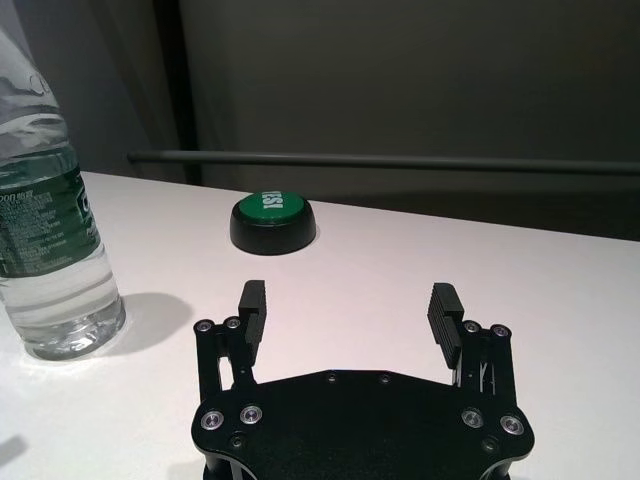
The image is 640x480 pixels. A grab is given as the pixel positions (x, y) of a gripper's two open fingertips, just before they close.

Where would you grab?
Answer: [[227, 230], [320, 230]]

